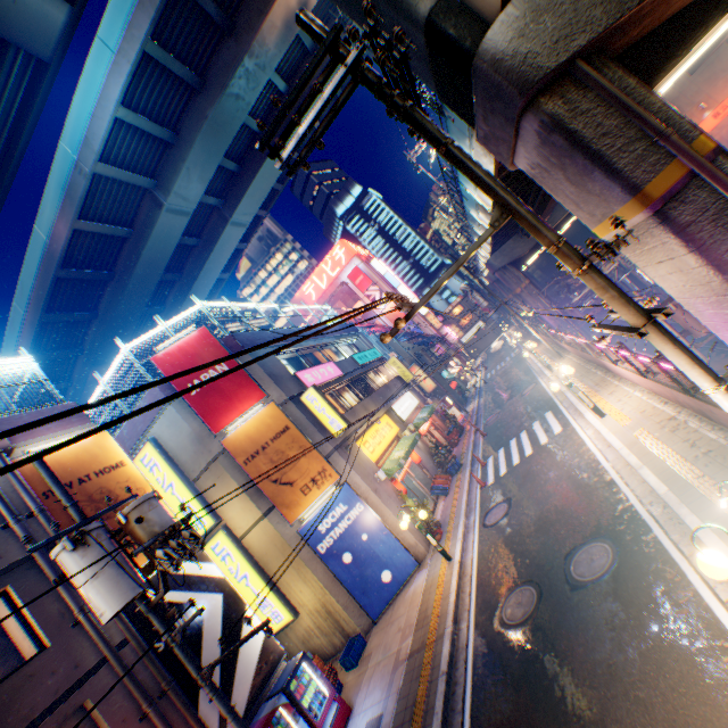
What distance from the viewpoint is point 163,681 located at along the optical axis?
27.6ft

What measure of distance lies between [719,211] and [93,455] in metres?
16.4

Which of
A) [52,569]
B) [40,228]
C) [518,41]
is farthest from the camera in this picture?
[40,228]

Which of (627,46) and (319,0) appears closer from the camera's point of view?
(627,46)

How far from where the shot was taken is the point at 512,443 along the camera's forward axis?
60.9 ft

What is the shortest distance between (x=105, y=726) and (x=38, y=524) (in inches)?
187

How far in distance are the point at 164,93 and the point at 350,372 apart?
1775cm

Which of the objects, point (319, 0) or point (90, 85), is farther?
point (319, 0)

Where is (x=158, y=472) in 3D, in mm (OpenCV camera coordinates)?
(-8576, 4537, 15203)

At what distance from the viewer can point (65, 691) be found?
7520 mm

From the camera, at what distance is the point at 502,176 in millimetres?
16219

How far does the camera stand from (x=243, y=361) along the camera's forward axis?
16.3 metres

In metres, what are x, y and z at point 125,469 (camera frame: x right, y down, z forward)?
(-7.52, 3.32, 11.49)

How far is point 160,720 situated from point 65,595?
347cm

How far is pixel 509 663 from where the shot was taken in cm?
772

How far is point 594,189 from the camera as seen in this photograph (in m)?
7.72

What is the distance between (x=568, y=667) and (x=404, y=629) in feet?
20.6

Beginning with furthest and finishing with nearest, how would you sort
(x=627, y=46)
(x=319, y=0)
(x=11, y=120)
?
(x=319, y=0) → (x=11, y=120) → (x=627, y=46)

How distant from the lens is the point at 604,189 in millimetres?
7430

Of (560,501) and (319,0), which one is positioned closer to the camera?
(560,501)

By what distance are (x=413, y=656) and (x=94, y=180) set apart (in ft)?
83.9

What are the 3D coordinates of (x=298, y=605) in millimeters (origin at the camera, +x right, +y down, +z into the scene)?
(-2549, 9421, 14188)

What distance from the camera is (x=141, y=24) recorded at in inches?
633
